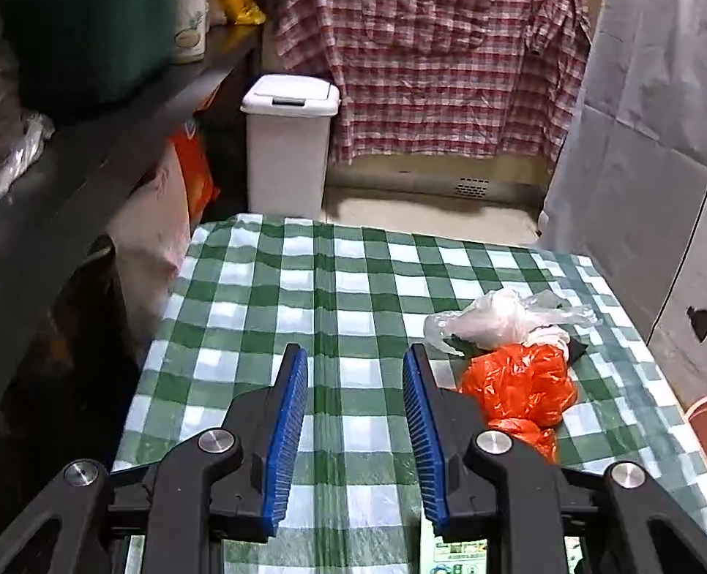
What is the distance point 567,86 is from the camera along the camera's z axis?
99.0 cm

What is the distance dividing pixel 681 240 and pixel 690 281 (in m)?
0.08

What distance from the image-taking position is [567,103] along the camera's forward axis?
1.01m

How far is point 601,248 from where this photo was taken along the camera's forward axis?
35.45 inches

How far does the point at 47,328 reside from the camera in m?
0.41

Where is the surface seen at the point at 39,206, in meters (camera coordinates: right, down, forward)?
(-0.182, -0.042, 0.211)

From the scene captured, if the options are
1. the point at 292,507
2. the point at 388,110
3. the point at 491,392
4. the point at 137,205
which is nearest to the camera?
the point at 292,507

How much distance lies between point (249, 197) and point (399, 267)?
1.955 feet

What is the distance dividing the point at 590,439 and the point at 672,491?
9.3 cm

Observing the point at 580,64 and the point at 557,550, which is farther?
the point at 580,64

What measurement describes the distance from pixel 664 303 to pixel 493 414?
622 mm

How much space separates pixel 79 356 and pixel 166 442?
0.27 metres

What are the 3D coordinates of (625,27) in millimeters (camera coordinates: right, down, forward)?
(616, -566, 750)

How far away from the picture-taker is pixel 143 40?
13.85 inches

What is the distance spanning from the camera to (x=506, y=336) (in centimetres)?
35.5

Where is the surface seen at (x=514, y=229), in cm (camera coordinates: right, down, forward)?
(46.6, -15.9, 123.7)

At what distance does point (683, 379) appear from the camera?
624 mm

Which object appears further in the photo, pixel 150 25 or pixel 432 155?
pixel 432 155

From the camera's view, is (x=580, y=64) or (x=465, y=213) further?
(x=465, y=213)

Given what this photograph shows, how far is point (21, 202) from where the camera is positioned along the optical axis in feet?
0.69

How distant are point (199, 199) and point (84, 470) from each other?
0.76m

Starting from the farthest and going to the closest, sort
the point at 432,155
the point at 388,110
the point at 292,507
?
the point at 432,155 → the point at 388,110 → the point at 292,507

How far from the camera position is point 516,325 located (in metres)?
0.35
